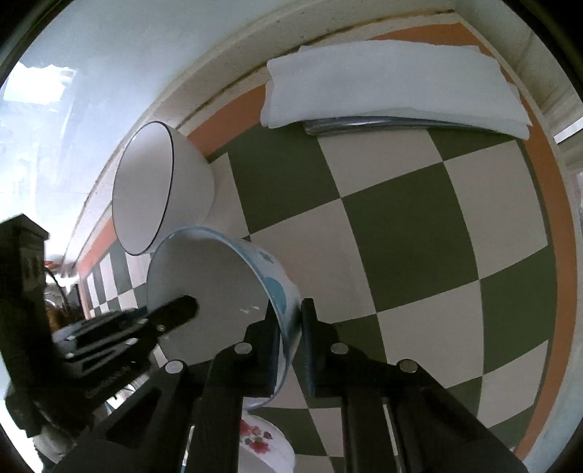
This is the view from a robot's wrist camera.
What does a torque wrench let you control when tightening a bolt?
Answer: How much turning force is applied
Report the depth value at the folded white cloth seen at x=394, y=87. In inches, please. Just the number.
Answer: 4.2
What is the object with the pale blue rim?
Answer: It looks like an open, round cup or bowl with a white inside.
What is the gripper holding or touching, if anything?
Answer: The gripper's black fingers appear to be gripping the rim of a white and light blue cup or bowl.
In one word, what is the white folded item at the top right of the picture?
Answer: Napkin
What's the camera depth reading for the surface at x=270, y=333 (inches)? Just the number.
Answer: 3.5
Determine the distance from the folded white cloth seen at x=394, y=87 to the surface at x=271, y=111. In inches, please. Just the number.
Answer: 3.5
